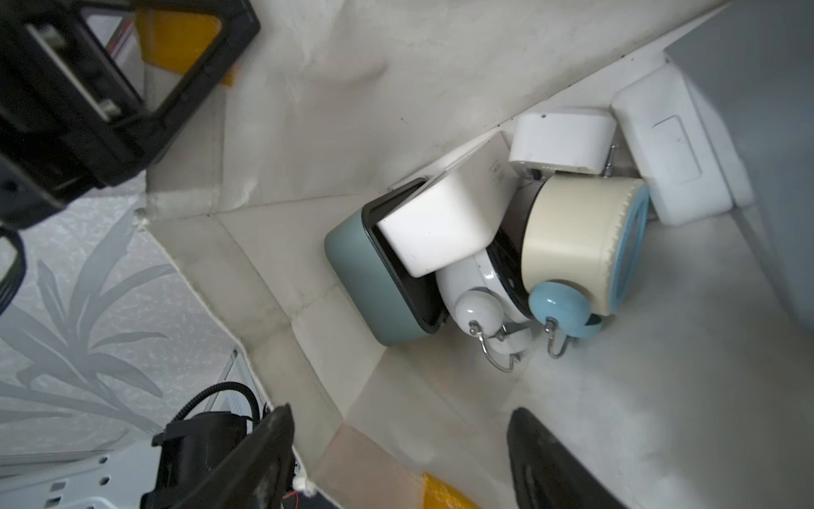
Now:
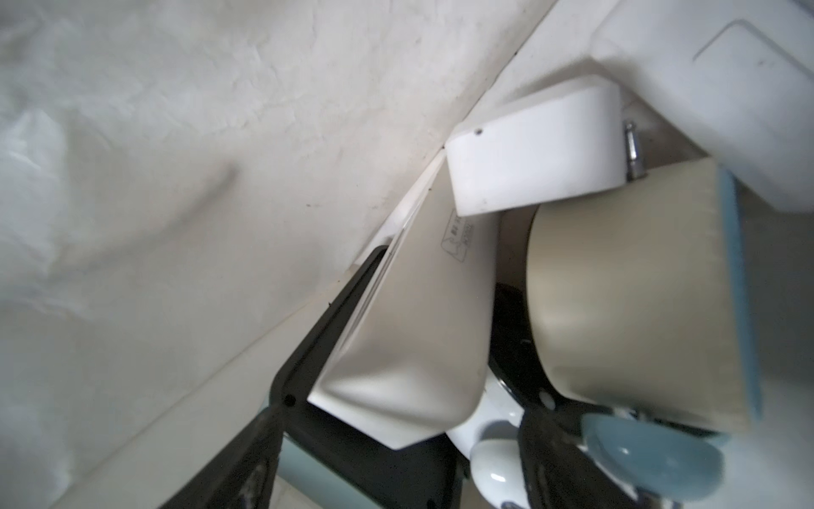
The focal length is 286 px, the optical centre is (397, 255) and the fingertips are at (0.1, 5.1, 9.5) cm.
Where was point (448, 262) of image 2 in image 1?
[487, 182]
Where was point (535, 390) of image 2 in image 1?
[506, 277]
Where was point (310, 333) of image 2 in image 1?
[379, 199]
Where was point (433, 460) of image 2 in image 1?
[430, 303]
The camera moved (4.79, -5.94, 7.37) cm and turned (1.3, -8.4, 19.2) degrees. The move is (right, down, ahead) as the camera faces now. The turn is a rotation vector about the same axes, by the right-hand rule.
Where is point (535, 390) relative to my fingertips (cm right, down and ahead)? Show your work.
Match in image 1: (506, 277)
Lens distortion: small
With the camera's turn undone = (506, 277) rotated by (-1.3, 8.4, -19.2) degrees = (559, 238)
Shift in y = 238 − 390 = -152 px
Pixels from centre = 238 − 255 = -17 px
Depth = (focal length × move down − pixels from centre × move ahead) ÷ shift = (286 × (-5.94) − (-17) × 7.37) ÷ (-152) = (-1698.84 − (-125.29)) ÷ (-152) = -1573.55 ÷ (-152) = 10.4 cm
Right of the camera ≈ 5.0 cm
Down from the camera ≈ 4.6 cm
Offset = (right, down, depth) − fingertips = (5.0, 4.6, 10.4) − (0.1, 5.1, 9.5) = (4.9, -0.5, 0.9) cm
Would the fingertips close on that exact spot? maybe
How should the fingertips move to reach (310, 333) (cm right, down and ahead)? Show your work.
Match in image 1: (379, 199)
Lens distortion: small, but non-square pixels can throw off triangulation
Estimated depth ≈ 13.8 cm
Right of the camera ≈ -4.2 cm
Down from the camera ≈ 3.5 cm
Offset = (right, down, depth) − fingertips = (-4.2, 3.5, 13.8) − (0.1, 5.1, 9.5) = (-4.3, -1.6, 4.3) cm
Would the fingertips close on that exact spot? no
